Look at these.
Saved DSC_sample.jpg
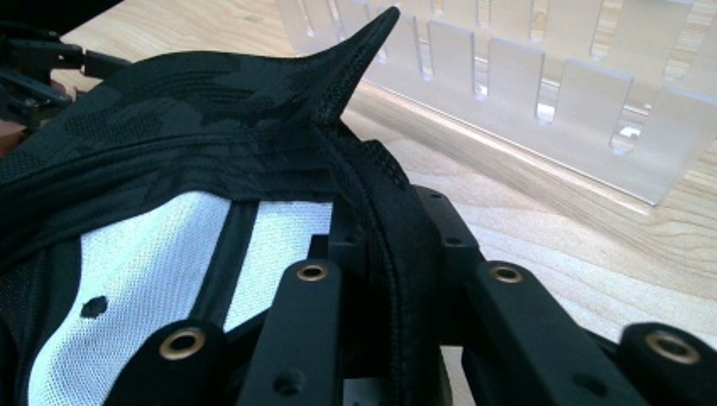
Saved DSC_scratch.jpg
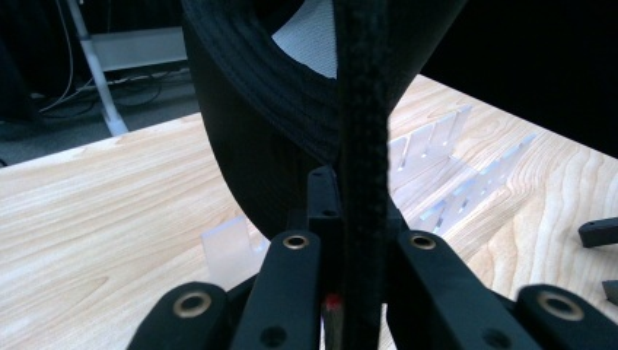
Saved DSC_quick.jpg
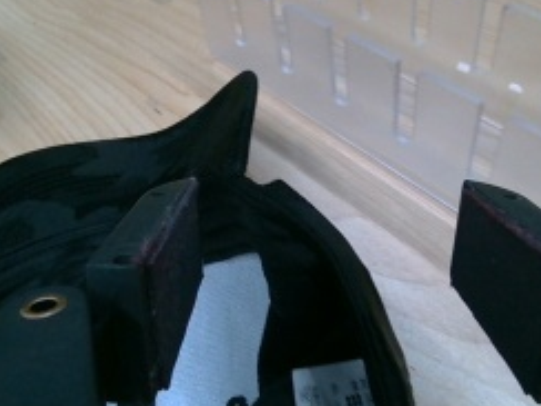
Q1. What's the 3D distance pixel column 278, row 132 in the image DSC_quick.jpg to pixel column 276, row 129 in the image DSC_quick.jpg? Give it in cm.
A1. ~0.3 centimetres

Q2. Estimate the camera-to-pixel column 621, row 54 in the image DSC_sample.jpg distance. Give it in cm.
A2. ~20.6 centimetres

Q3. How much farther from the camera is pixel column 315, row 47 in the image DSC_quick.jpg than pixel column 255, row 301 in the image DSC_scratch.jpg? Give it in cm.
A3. 17.0 centimetres

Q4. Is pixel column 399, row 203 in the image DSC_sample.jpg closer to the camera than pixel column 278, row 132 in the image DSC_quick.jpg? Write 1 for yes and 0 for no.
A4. 1

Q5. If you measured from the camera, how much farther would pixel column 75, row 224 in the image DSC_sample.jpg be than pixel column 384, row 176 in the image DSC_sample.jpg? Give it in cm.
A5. ~8.3 centimetres

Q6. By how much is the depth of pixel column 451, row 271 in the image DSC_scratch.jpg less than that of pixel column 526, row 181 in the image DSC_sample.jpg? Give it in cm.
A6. 14.8 centimetres

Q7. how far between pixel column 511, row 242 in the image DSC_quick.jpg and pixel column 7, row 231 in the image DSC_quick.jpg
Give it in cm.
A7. ~21.5 centimetres

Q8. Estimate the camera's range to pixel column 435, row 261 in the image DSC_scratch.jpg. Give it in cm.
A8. ~6.8 centimetres

